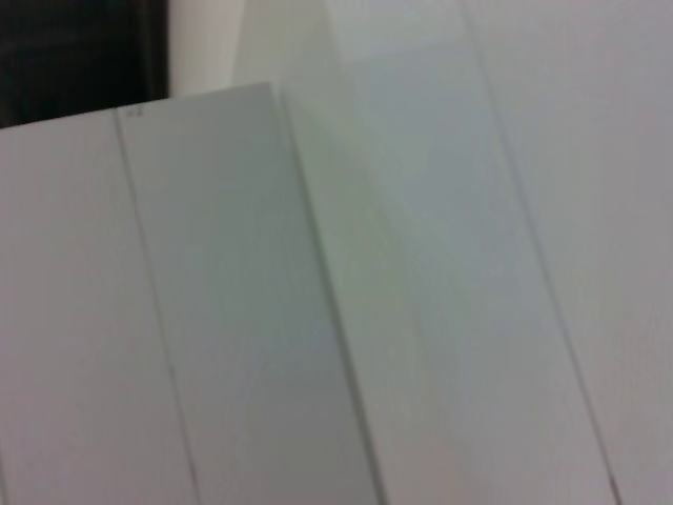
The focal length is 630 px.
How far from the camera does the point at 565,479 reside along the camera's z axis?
66.6 cm

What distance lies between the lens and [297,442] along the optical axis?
128.1 cm

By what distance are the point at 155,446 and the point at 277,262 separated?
0.434 metres

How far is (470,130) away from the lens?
0.722 meters

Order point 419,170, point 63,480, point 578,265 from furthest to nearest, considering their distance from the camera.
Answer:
point 63,480, point 419,170, point 578,265

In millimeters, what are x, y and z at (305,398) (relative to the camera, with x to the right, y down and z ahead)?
(-78, 292, 1297)

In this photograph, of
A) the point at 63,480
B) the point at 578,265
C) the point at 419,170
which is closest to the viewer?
the point at 578,265

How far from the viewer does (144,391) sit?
4.171 feet

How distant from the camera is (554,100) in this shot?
583 mm

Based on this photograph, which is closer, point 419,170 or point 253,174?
point 419,170

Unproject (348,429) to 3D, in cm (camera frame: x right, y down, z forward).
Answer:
(1.0, 35.5, 129.3)

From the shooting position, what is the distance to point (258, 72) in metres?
1.575

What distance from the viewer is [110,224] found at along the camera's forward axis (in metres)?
1.322

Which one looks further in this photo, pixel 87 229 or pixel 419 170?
pixel 87 229

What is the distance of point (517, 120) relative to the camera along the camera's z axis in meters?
0.640

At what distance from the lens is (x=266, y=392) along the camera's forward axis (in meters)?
1.292

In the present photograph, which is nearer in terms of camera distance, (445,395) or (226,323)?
(445,395)

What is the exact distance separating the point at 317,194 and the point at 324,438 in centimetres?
49.4

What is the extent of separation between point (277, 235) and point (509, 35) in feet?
2.635

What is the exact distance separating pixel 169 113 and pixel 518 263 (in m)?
0.949

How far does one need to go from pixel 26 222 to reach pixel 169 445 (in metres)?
0.535

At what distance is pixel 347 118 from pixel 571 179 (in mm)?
552

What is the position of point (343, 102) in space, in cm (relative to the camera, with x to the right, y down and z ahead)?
(-0.1, -25.7, 107.8)
